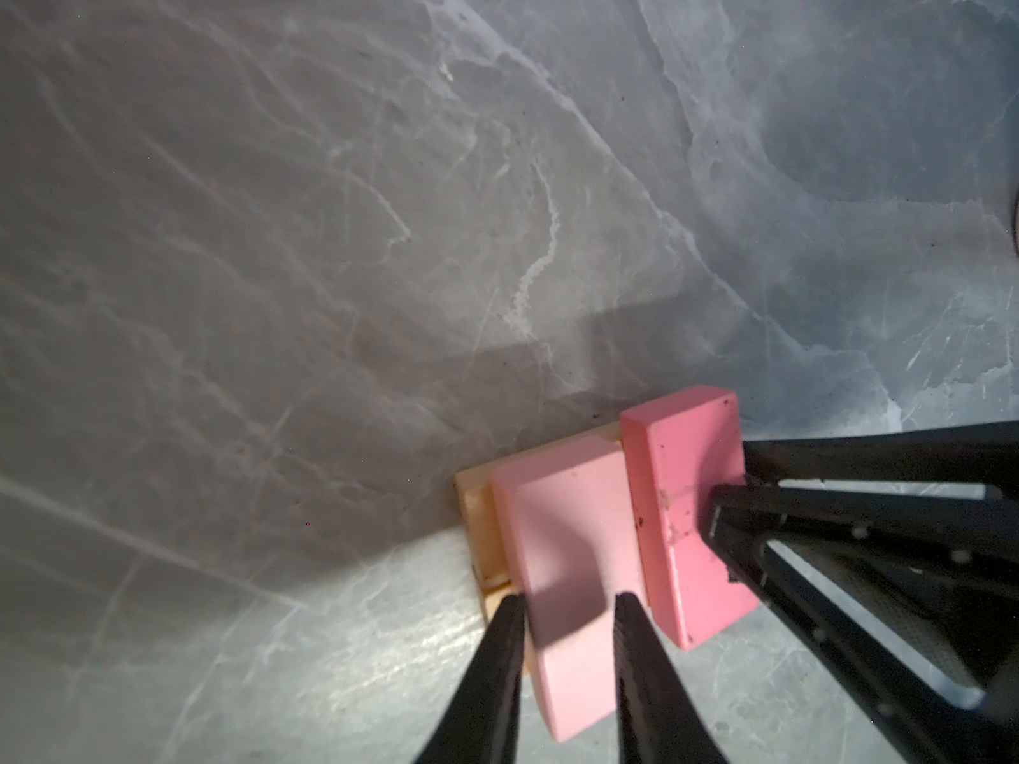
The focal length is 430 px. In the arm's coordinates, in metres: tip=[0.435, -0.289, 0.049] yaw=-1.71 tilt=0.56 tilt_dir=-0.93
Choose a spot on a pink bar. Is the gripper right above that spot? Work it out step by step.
Pink bar: at (562, 491)
Where the gripper would land: (562, 615)
Gap right in the picture ≈ 0.000 m
Gap up in the picture ≈ 0.026 m
Picture right, in the arm's axes = (cos(yaw), sin(yaw)) = (cos(-1.71), sin(-1.71)) = (-0.139, -0.990)
Picture up, in the arm's axes = (-sin(yaw), cos(yaw)) = (0.990, -0.139)
Move = gap right * picture right + gap up * picture up = 0.000 * (-0.139, -0.990) + 0.026 * (0.990, -0.139) = (0.026, -0.004) m
Goal = tip + move = (0.435, -0.289) + (0.026, -0.004) = (0.461, -0.293) m
Distance to move = sqrt(0.026^2 + (-0.004)^2) = 0.026 m
Lined up (within 0.02 m)? 0.026 >= 0.02, so no
